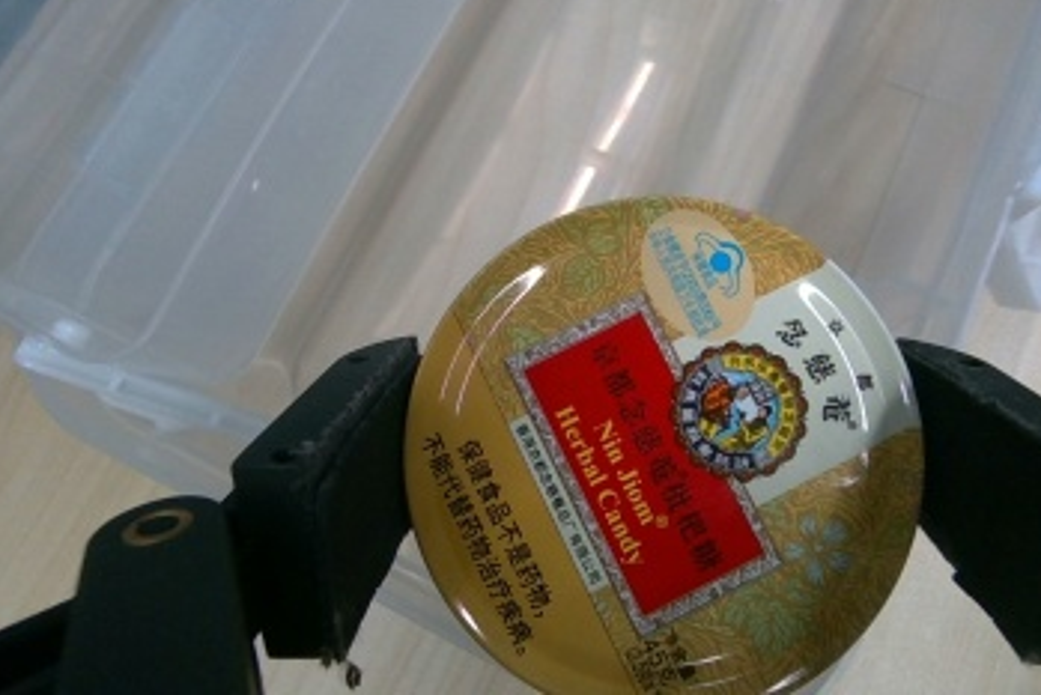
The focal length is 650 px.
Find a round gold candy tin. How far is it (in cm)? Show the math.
Position in the image: (663, 463)
Edge pixels: (407, 444), (920, 444)
Span in pixels = 920 - 407 = 513 px
Physical span: about 6.6 cm
Distance = focal length * physical span / span in pixels = 650 * 6.6 / 513 = 8.4 cm
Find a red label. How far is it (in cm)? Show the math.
Position in the image: (678, 532)
Edge pixels: (581, 340), (703, 583)
Span in pixels = sqrt((703 - 581)^2 + (583 - 340)^2) = 272 px
Physical span: about 3.4 cm
Distance = focal length * physical span / span in pixels = 650 * 3.4 / 272 = 8.1 cm
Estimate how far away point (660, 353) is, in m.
0.082
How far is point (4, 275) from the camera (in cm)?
26.2
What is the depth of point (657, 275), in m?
0.083
